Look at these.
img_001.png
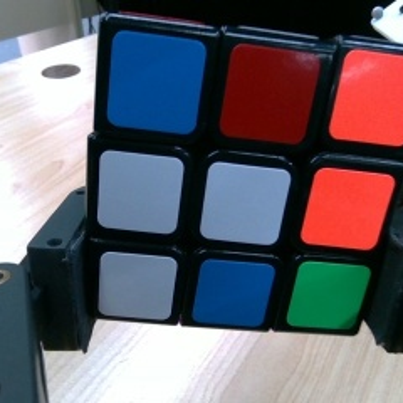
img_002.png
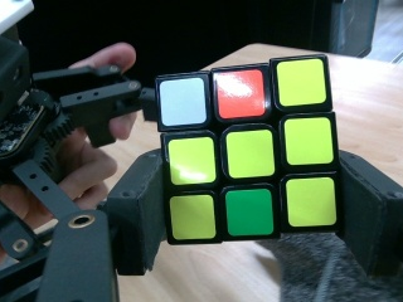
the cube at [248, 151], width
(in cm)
5.8

